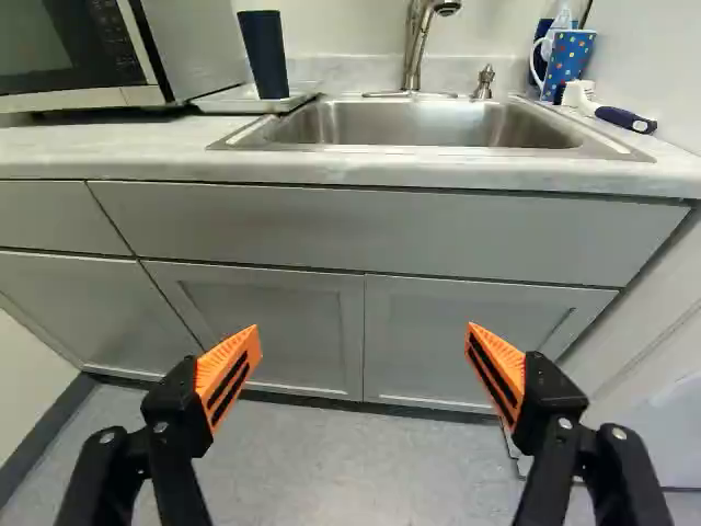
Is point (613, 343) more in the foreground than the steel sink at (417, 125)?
yes
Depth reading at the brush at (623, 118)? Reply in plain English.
Depth: 460 millimeters.
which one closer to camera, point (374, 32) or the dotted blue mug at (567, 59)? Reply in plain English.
The dotted blue mug at (567, 59), by the look of it.
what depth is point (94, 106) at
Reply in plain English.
It's about 521 millimeters away.
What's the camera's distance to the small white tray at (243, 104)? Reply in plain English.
Around 549 millimeters.
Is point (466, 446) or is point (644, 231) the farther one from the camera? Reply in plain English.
My answer is point (466, 446).
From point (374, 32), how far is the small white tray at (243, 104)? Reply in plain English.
Just about 451 millimeters.
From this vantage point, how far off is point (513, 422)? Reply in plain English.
The depth is 126 millimeters.
